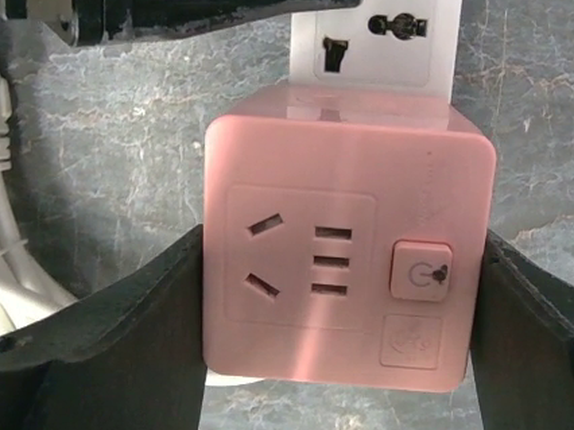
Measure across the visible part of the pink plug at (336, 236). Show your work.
Physical size: about 5.8 cm
Opposite edges: (204, 225), (483, 249)
Size in the image = sqrt((483 - 204)^2 + (249 - 225)^2) = 280 px
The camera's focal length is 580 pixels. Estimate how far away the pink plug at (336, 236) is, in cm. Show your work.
Depth = focal length * physical size / size in the image = 580 * 5.8 / 280 = 12.0 cm
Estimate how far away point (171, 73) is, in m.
0.206
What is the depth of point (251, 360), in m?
0.126
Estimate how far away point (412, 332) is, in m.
0.124
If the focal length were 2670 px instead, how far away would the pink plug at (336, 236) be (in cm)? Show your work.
Depth = focal length * physical size / size in the image = 2670 * 5.8 / 280 = 55.3 cm
